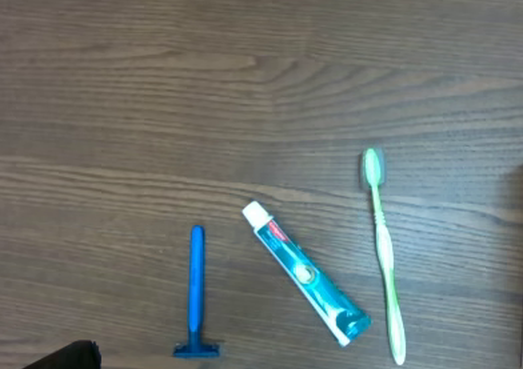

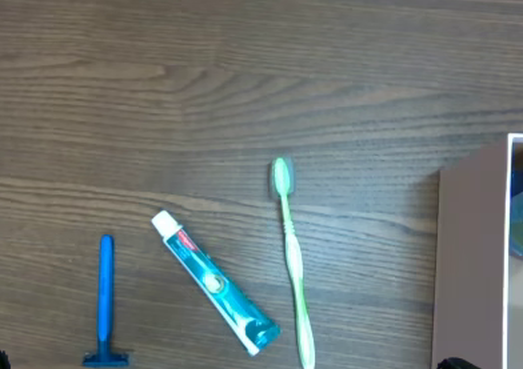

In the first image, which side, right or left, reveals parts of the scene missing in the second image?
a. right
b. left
b. left
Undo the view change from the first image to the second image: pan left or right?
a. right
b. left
b. left
